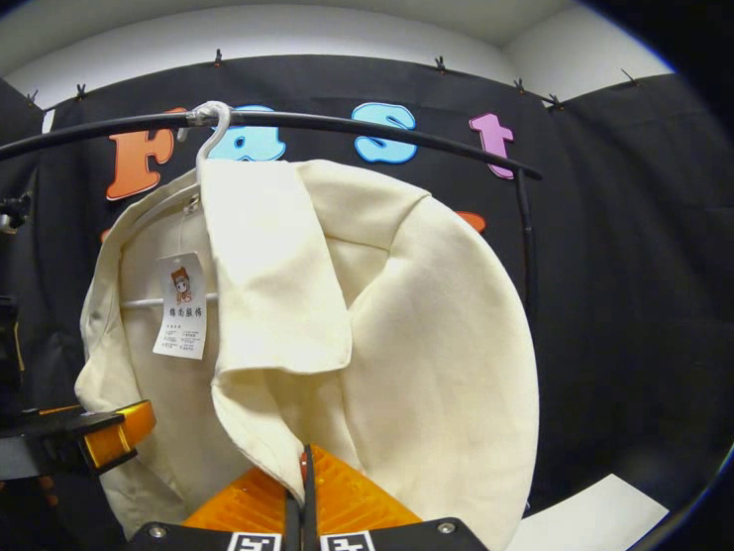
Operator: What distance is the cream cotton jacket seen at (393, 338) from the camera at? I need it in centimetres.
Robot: about 16.4 centimetres
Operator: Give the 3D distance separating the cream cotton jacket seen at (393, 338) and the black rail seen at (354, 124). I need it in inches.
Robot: about 9.8 inches
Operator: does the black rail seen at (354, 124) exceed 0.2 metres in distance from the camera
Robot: yep
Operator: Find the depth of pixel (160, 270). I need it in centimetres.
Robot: about 23.2 centimetres
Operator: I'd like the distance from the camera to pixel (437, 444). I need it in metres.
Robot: about 0.149 metres
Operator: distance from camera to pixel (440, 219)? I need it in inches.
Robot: about 6.5 inches
